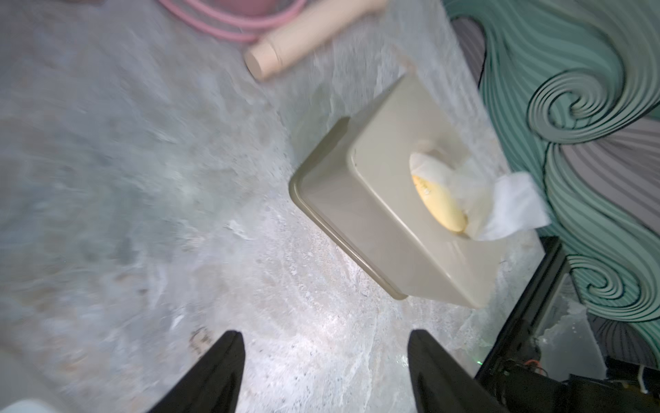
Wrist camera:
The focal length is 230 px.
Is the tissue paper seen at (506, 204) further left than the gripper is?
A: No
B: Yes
A: No
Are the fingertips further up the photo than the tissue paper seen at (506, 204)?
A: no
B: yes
A: no
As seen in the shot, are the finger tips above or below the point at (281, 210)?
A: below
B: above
A: below
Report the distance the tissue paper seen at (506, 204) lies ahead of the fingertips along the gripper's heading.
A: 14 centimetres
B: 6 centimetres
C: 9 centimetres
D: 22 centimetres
C: 9 centimetres
